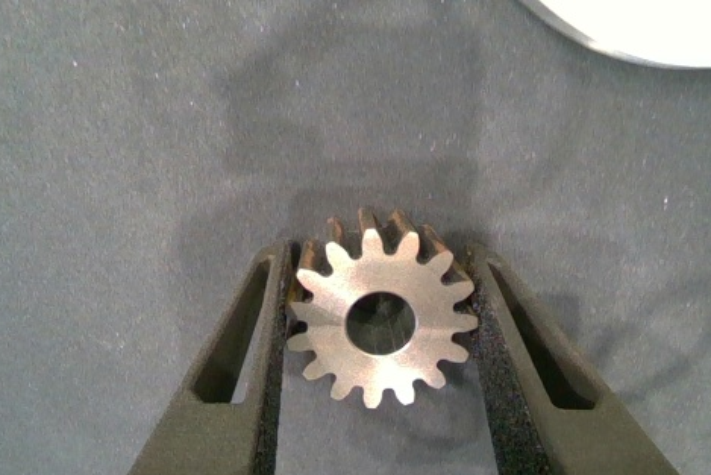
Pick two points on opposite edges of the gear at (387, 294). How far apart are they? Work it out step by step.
True size ≈ 4.5 cm
Edges: (363, 401), (405, 216)
Apparent size = sqrt((405 - 363)^2 + (401 - 216)^2) = 190 px
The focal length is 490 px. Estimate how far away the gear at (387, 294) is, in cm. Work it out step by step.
Depth = focal length * true size / apparent size = 490 * 4.5 / 190 = 11.6 cm
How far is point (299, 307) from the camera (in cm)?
10.9
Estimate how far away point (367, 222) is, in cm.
10.9
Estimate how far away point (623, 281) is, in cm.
12.9
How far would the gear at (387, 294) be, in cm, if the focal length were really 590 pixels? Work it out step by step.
Depth = focal length * true size / apparent size = 590 * 4.5 / 190 = 14.0 cm
